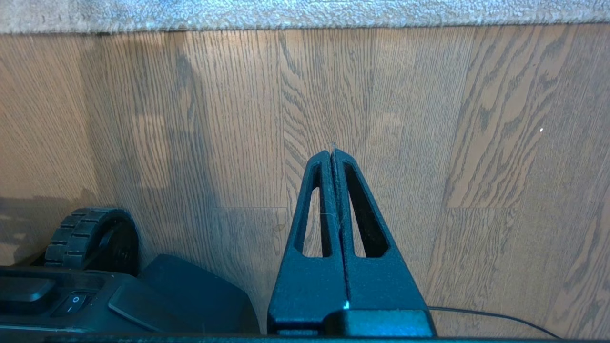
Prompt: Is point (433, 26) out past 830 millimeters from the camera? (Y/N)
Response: N

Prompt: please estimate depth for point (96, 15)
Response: 387 millimeters

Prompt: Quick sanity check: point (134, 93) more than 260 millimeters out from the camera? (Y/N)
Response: Y

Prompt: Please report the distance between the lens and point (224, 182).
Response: 491 millimeters

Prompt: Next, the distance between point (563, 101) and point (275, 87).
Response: 397 millimeters

